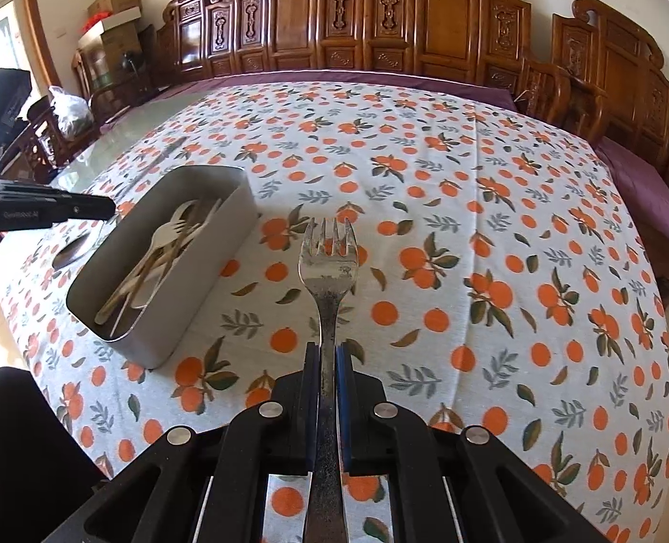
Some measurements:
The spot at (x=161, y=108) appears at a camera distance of 27 inches.
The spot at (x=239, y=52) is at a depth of 47 inches.
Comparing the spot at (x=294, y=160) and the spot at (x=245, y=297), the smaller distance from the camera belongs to the spot at (x=245, y=297).
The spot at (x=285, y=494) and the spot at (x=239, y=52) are 69 inches apart.
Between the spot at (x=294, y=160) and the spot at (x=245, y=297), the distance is 9 inches.
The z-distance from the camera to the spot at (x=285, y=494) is 6 inches.
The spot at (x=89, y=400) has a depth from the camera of 7 inches.
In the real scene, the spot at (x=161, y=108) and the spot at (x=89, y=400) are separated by 34 inches, point to point.
